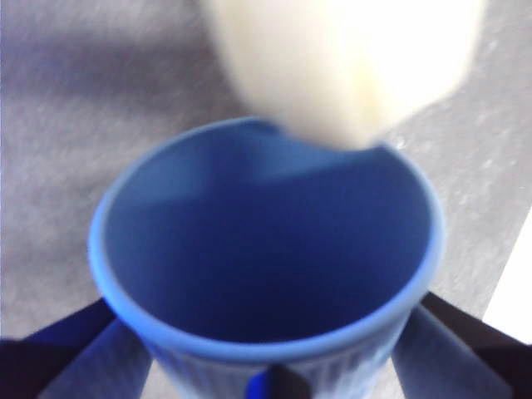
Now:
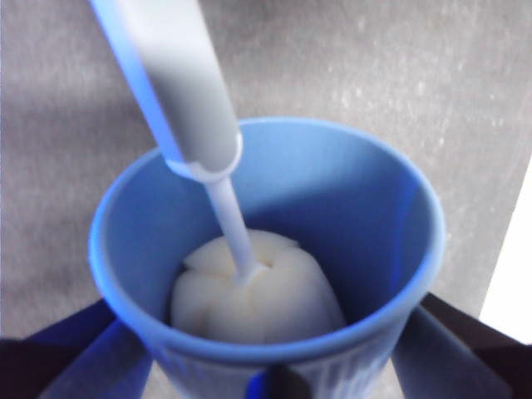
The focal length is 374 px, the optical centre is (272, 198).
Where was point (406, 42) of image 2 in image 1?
out of view
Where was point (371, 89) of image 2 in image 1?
out of view
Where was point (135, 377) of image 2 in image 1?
on the gripper
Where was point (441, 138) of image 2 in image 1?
[492, 27]
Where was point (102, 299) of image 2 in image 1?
on the gripper
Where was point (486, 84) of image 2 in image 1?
out of view
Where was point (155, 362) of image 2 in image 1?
on the gripper
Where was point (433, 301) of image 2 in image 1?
on the gripper
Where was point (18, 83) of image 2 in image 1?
out of view
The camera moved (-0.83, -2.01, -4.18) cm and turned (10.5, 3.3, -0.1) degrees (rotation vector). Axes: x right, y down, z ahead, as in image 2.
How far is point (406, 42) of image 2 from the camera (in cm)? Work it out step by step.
Match in image 1: out of view, so can't triangulate
Depth by eye ≈ 29.0 cm
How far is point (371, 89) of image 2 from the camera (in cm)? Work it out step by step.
Match in image 1: out of view, so can't triangulate
Depth by eye ≈ 27.8 cm
